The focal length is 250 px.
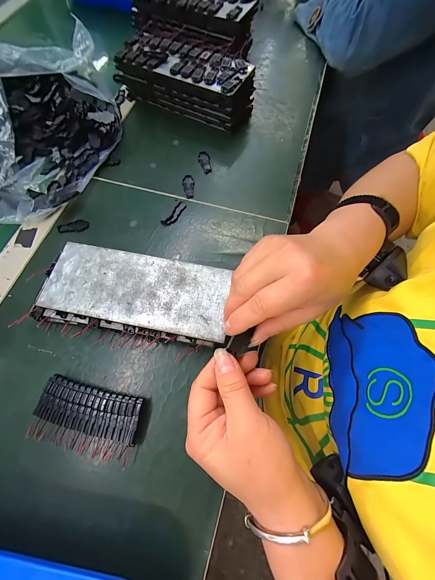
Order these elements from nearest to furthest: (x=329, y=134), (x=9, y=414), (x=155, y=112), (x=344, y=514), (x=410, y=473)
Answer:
(x=410, y=473)
(x=344, y=514)
(x=9, y=414)
(x=155, y=112)
(x=329, y=134)

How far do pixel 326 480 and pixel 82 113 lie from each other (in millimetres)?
547

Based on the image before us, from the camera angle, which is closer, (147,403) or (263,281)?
(263,281)

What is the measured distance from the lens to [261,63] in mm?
464

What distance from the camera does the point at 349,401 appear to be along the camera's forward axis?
0.701 ft

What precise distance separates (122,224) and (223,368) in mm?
242

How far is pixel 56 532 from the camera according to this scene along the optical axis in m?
0.206

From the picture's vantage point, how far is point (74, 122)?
37.6 cm

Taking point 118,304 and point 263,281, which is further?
point 118,304

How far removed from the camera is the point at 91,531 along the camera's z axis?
20.8 centimetres

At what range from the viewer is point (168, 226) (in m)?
0.326

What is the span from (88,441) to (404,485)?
0.806 ft

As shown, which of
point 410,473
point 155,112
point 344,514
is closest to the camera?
point 410,473

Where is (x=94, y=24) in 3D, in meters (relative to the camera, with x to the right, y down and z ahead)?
(-0.306, -0.660, 0.622)

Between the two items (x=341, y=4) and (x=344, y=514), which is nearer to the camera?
(x=344, y=514)

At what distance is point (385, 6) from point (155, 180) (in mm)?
436

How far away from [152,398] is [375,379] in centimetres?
20.0

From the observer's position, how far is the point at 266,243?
200 mm

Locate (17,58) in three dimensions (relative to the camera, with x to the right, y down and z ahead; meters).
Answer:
(-0.296, -0.342, 0.369)

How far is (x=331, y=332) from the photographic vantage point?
26.6 cm

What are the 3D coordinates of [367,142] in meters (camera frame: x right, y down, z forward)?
(0.413, -0.407, 0.689)

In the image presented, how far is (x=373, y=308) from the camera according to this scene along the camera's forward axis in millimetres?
227

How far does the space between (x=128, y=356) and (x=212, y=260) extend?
0.144m
